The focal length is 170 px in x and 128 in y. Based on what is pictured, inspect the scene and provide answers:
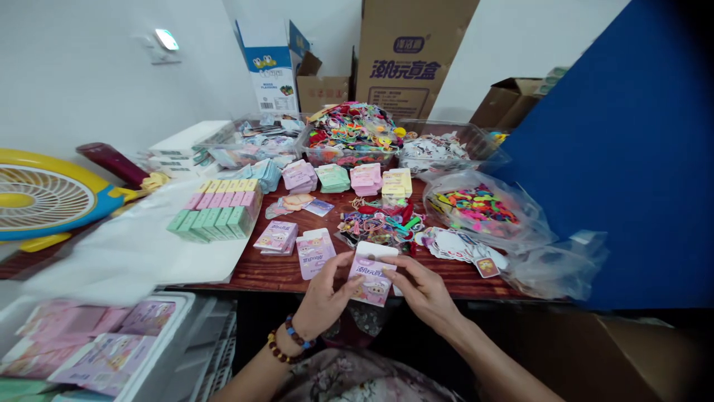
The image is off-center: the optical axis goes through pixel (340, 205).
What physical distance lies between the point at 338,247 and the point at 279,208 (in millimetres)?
238

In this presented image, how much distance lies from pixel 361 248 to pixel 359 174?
1.095ft

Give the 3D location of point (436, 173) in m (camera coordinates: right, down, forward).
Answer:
(0.324, -0.145, 0.589)

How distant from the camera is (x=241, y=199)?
1.417 feet

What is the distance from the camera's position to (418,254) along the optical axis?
405mm

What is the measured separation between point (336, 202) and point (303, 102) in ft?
2.598

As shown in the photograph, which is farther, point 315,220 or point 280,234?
point 315,220

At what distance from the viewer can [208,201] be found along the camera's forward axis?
42.1cm

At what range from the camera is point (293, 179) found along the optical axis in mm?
546

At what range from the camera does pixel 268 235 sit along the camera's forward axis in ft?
1.308

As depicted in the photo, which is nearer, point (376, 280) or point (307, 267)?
point (376, 280)

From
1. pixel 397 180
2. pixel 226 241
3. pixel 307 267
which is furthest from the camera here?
pixel 397 180

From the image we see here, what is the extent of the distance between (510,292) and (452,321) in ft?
0.819

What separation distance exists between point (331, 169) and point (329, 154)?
0.073 metres

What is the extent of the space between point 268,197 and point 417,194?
0.492 meters

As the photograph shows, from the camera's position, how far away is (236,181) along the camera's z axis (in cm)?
48.8

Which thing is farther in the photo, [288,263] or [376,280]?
[288,263]

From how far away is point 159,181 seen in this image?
56.9 cm

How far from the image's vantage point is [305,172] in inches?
21.63

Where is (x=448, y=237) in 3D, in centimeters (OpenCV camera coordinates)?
(26.5, 10.5, 42.8)

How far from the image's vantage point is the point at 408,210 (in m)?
0.457

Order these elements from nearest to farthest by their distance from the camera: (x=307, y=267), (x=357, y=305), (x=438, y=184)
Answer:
(x=307, y=267), (x=438, y=184), (x=357, y=305)

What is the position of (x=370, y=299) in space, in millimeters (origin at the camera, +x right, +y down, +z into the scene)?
(47, 192, 271)
